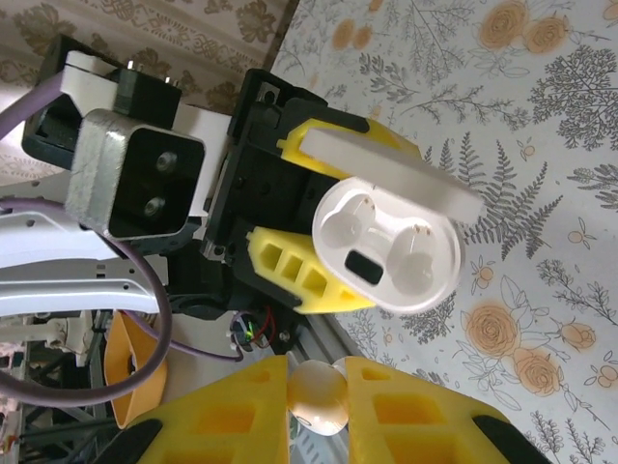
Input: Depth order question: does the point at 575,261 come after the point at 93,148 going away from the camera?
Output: Yes.
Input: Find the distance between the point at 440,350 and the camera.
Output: 32.1 cm.
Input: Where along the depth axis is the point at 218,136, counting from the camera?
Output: 18.1 cm.
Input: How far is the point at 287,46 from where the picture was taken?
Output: 57.9 cm.
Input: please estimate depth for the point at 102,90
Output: 13.8 cm.
